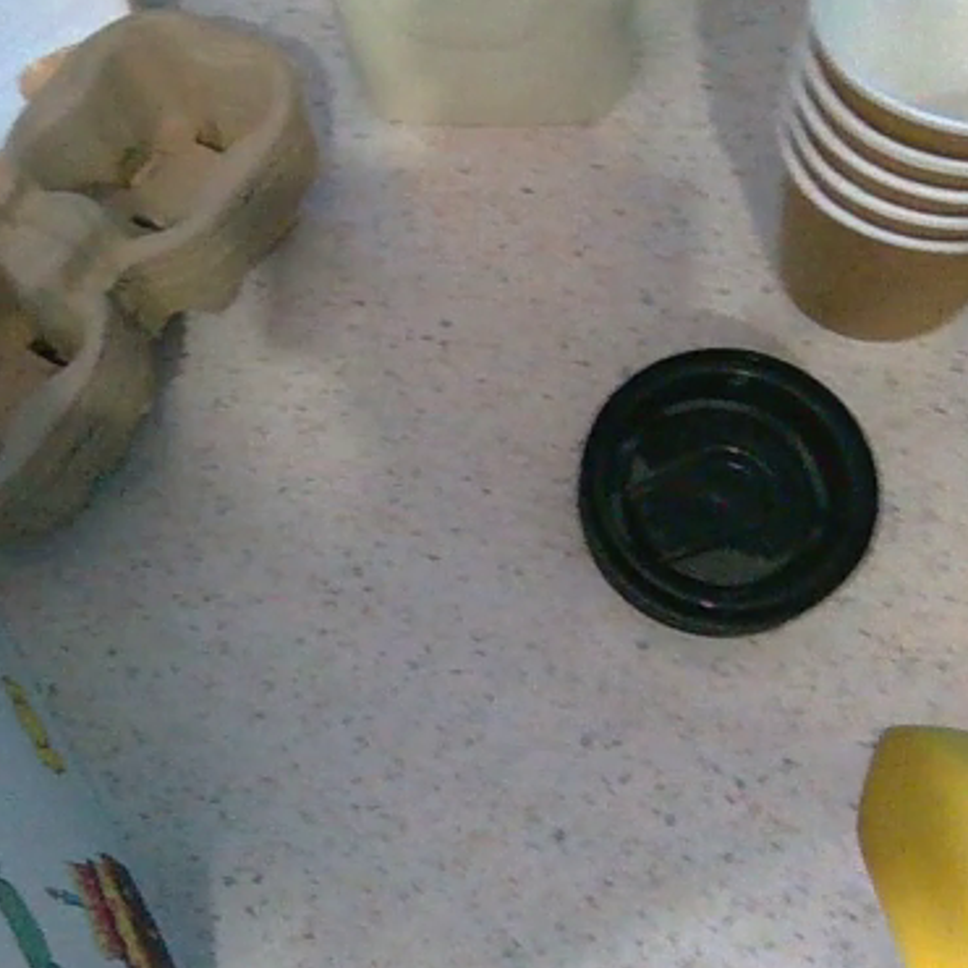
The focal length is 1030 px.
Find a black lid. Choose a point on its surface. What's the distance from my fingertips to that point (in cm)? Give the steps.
Where the fingertips would meet: pixel (348, 783), depth ≈ 9.3 cm
Black lid: pixel (728, 487), depth ≈ 33.3 cm
Ahead = object depth − fingertip depth = 33.3 − 9.3 = 24.0 cm
Right of the fingertips ≈ 12.7 cm
Down from the fingertips ≈ -0.7 cm
Straight-line distance = √(ahead² + right² + down²) = √(24.0² + 12.7² + (-0.7)²) = 27.2 cm
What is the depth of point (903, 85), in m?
0.324
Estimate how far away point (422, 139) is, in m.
0.451
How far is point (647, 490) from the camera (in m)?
0.336
